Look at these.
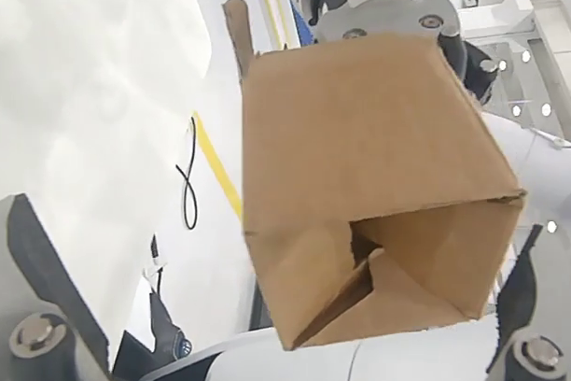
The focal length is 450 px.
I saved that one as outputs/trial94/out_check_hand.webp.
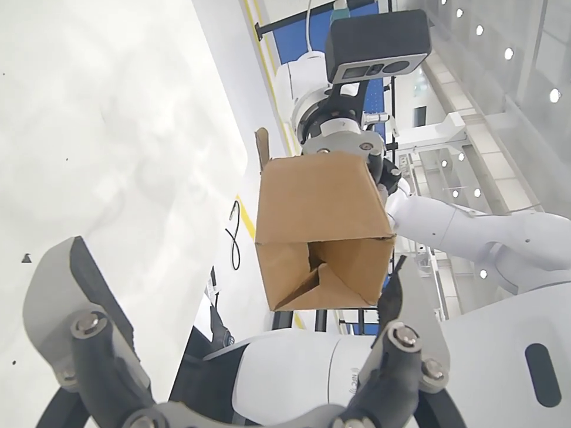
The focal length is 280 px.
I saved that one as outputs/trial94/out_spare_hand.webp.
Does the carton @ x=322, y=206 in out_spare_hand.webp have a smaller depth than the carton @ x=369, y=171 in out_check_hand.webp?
no
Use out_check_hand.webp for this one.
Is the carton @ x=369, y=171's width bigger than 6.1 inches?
no
